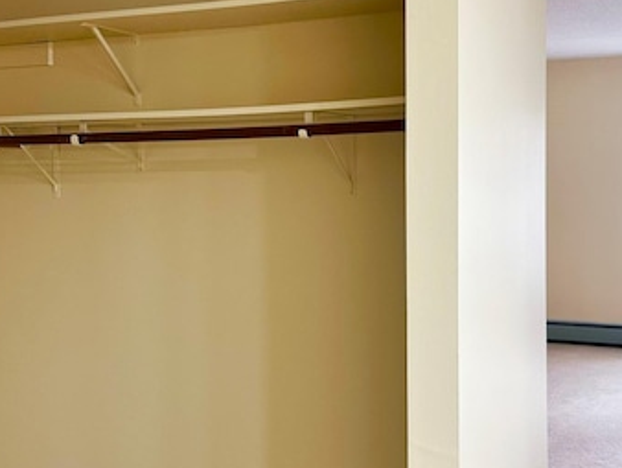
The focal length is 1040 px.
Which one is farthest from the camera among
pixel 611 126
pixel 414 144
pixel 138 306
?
pixel 611 126

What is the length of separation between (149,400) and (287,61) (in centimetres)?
123

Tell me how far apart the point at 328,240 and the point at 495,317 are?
0.79 meters

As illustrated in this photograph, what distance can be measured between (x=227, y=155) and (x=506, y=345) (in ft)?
3.93

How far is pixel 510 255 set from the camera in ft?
8.92

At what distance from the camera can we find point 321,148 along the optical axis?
3.25 meters

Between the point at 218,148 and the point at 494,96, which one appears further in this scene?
the point at 218,148

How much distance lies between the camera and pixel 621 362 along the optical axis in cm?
834

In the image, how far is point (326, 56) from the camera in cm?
326

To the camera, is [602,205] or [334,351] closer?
[334,351]

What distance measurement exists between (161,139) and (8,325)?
1.03 metres

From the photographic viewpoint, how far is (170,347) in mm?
3503

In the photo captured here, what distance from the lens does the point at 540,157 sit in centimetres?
302

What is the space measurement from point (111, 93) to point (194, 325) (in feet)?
2.81

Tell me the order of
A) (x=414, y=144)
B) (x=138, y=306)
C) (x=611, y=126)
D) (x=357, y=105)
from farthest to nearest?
(x=611, y=126) > (x=138, y=306) > (x=357, y=105) > (x=414, y=144)

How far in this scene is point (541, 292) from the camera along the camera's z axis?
305cm

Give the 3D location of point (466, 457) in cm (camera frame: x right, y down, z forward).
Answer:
(35, 51, 235)

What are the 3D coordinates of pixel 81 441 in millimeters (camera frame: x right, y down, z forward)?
(-819, 739, 3660)

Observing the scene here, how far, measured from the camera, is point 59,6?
12.1 ft

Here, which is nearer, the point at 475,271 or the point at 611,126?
the point at 475,271

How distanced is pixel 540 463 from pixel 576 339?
6.57 meters

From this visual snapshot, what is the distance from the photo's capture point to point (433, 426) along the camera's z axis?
7.65 feet

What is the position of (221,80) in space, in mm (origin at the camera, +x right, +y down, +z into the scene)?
(-291, -498, 3423)
